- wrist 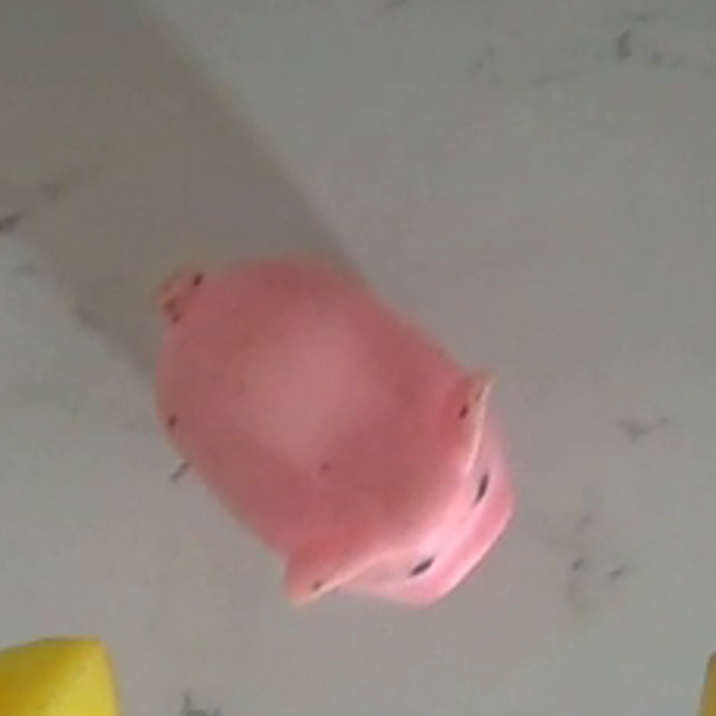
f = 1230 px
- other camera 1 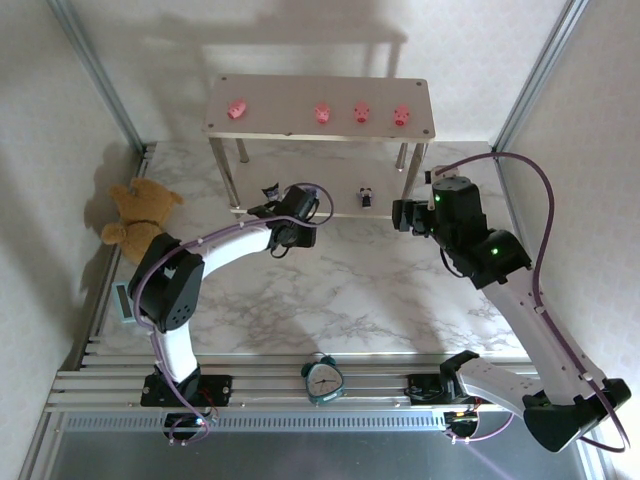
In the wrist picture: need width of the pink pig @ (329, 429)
3.1 cm
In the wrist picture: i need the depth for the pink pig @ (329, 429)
13.8 cm
